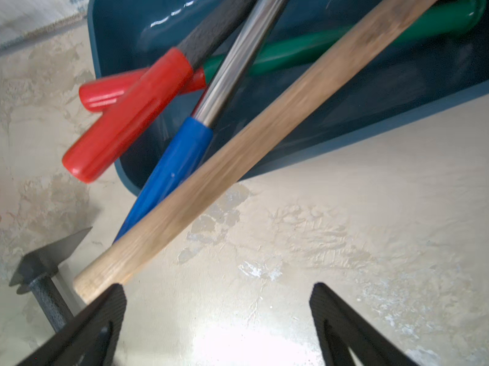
[request] how far till the fingertips are even with the red grip at (130, 116)
A. 84 mm
B. 52 mm
C. 20 mm
D. 32 mm
[reply] A
[request] how far till the fingertips are even with the speckled grey shaft at (221, 22)
A. 281 mm
B. 138 mm
C. 68 mm
D. 572 mm
[reply] B
[request] Would the gripper have to move left or right to meet the red grip at (130, 116)?
A. left
B. right
[reply] A
